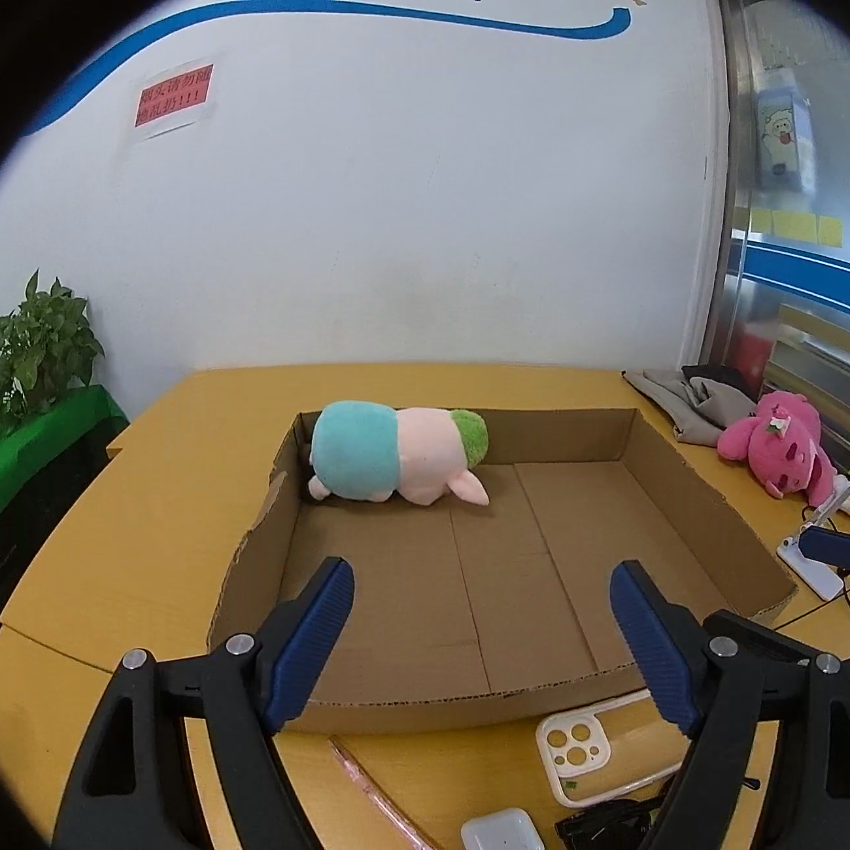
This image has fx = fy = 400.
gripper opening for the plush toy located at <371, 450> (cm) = 8.4
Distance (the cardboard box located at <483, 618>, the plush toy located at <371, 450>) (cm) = 18.9
